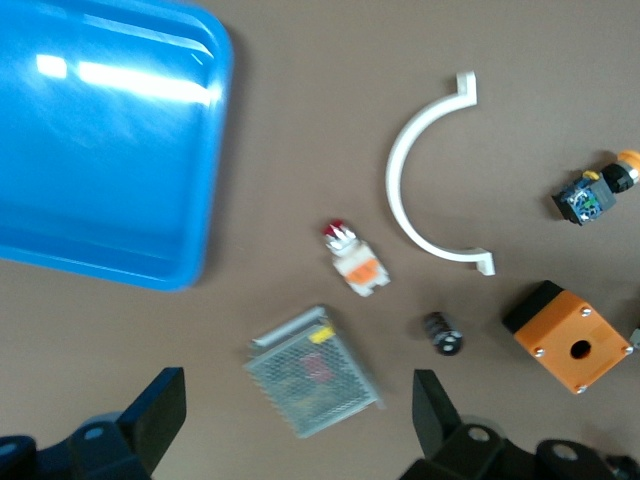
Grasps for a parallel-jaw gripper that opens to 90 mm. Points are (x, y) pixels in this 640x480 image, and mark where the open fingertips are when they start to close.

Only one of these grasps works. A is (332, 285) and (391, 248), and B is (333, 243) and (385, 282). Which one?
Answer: A

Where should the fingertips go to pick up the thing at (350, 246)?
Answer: [[329, 270], [375, 237]]

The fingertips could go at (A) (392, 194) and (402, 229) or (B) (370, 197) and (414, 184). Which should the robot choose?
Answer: B

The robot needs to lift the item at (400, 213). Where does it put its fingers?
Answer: [[375, 195], [407, 189]]

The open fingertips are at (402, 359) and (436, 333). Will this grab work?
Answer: No

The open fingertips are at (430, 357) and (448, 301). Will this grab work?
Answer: Yes

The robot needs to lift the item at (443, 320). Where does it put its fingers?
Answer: [[420, 341], [461, 318]]

